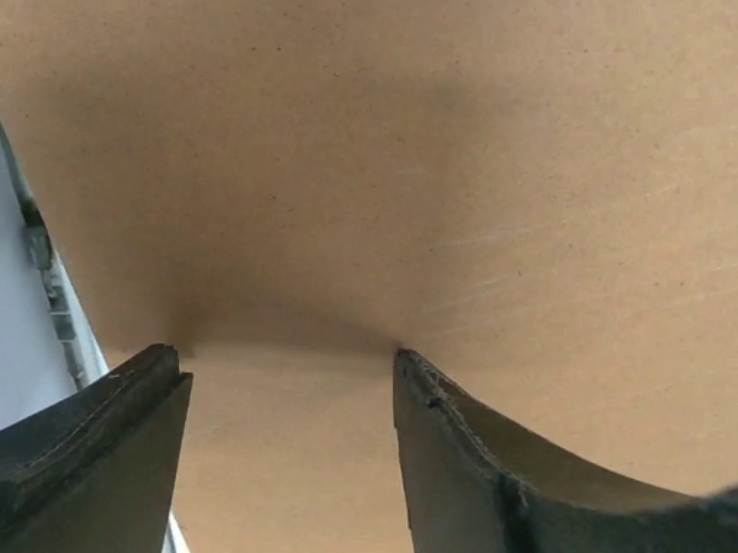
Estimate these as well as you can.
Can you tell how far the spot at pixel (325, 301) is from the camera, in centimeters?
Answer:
14.4
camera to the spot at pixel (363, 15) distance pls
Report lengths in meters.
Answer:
0.110
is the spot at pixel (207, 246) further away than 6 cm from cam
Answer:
Yes
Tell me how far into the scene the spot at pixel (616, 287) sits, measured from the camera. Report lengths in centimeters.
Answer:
14.5
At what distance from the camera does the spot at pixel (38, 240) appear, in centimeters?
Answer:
19.0
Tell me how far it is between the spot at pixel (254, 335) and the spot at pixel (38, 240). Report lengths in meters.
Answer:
0.091
